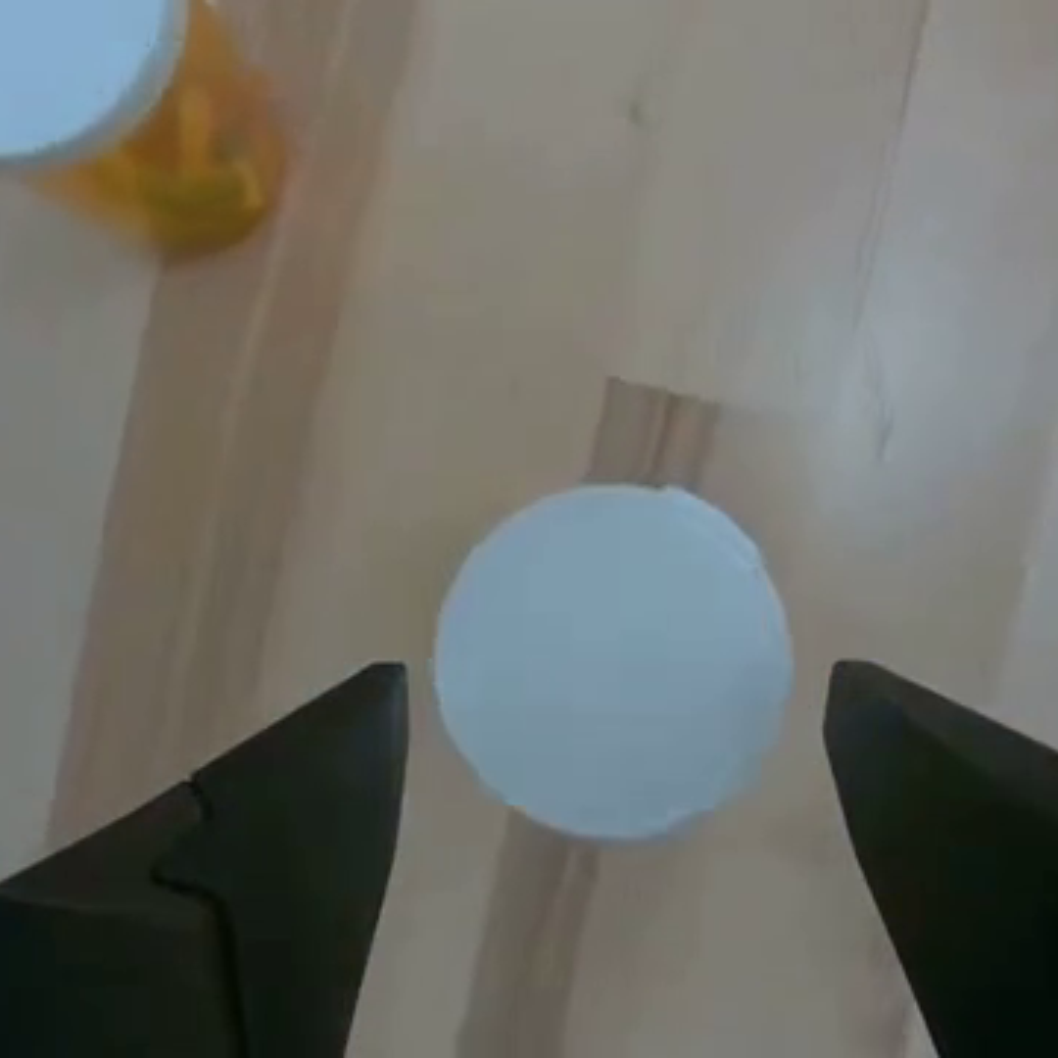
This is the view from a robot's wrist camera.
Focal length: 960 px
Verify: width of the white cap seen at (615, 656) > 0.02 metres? Yes
